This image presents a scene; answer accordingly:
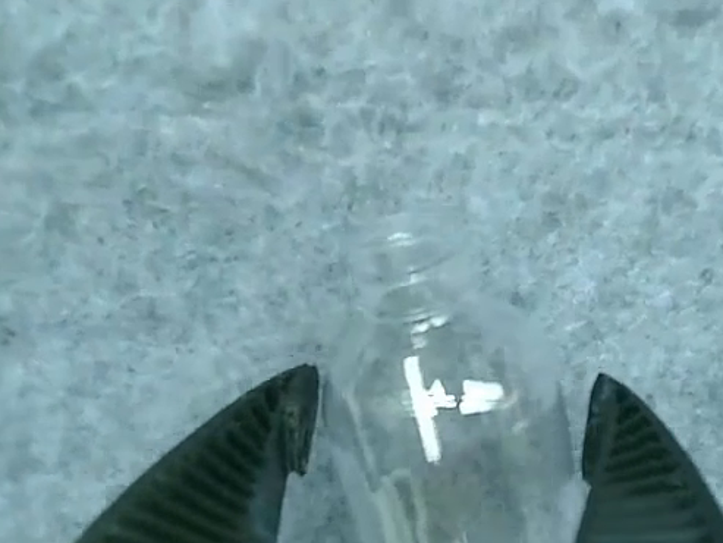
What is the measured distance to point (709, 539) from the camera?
0.268 feet

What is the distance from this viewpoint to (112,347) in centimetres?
13.0

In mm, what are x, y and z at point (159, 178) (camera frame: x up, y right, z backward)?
(17, -36, -120)

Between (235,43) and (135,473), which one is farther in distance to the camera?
(135,473)

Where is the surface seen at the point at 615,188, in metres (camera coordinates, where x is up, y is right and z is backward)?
(0.016, 0.048, -0.123)

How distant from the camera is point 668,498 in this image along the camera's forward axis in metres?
0.090

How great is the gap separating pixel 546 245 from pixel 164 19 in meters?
0.080

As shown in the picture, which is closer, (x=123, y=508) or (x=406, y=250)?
(x=123, y=508)

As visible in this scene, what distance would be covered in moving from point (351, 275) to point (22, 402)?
0.228 ft

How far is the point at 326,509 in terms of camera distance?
0.464 feet

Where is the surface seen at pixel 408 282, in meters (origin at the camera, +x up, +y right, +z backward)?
(-0.002, 0.009, -0.128)

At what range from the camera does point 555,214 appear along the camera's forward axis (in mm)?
125

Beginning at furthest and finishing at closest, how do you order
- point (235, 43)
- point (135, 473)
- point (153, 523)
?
point (135, 473)
point (235, 43)
point (153, 523)

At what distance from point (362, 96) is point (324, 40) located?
0.037ft

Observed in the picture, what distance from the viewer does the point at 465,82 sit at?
4.60 inches

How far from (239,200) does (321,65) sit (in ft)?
0.093

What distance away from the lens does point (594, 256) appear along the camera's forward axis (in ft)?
0.418

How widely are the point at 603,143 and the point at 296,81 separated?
57 mm

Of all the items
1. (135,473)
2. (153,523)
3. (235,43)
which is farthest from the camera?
(135,473)

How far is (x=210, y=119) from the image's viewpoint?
0.385 feet

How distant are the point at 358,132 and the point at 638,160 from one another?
5.2cm

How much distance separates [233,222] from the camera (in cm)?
12.3
